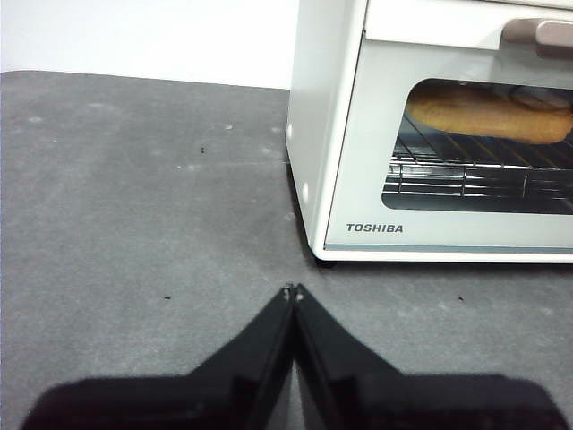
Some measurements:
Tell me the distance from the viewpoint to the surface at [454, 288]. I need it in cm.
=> 31.7 centimetres
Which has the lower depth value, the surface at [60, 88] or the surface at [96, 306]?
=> the surface at [96, 306]
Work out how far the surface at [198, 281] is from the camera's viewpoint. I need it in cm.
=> 29.3 centimetres
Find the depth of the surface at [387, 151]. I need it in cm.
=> 24.9 centimetres
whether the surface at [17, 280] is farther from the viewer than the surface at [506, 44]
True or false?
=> true
